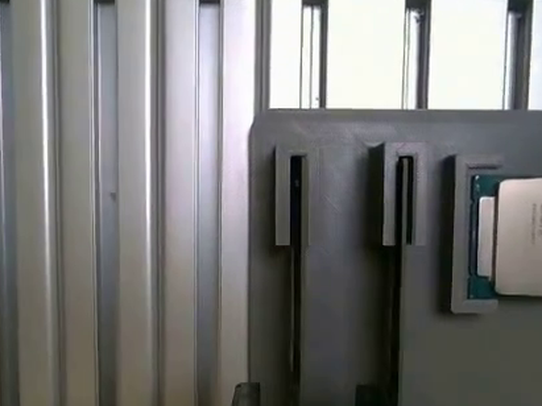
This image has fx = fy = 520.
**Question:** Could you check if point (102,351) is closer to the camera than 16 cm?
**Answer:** no

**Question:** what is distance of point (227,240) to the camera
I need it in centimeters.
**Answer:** Maybe 20.5 cm.

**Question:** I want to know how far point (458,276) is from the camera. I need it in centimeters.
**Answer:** 18.8 cm.

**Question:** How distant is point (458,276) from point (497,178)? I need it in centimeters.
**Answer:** Roughly 3.8 cm in a straight line.

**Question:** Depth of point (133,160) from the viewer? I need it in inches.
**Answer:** 8.1 in, roughly.

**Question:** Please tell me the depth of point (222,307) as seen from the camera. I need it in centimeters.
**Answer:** Roughly 20.4 cm from the viewpoint.

